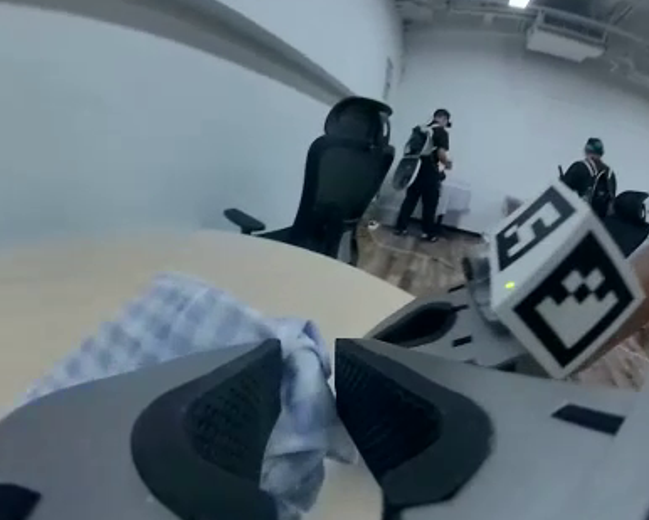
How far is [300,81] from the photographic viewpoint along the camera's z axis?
4.693 ft

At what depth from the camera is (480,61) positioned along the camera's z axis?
2.686 m

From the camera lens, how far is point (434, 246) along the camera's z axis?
9.336 feet

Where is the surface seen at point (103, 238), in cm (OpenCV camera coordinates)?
(-47.4, -2.9, 44.0)

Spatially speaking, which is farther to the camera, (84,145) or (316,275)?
(84,145)

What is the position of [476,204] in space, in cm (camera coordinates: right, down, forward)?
(218.5, -73.0, 329.5)

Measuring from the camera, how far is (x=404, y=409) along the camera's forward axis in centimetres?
7.6

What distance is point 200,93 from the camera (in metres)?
0.862

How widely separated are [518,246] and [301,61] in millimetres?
1642

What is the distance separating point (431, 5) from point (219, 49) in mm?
3425

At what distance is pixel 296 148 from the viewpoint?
163.7 cm

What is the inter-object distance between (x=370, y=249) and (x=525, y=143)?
2741mm

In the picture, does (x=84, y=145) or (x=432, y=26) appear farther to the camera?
(x=432, y=26)

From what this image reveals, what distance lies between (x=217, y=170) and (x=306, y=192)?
55.7 cm

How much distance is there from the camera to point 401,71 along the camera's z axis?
321.4 centimetres

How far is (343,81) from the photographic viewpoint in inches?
66.49

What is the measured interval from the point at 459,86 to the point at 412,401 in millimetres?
4293

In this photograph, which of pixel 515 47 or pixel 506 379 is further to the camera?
pixel 515 47

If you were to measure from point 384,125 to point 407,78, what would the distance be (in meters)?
3.511

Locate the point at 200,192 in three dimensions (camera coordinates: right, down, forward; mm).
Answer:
(-565, -295, 1054)

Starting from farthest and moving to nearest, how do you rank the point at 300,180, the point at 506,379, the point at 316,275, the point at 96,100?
the point at 300,180, the point at 96,100, the point at 316,275, the point at 506,379

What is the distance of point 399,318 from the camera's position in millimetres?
216

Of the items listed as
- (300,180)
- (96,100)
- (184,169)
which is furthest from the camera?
(300,180)
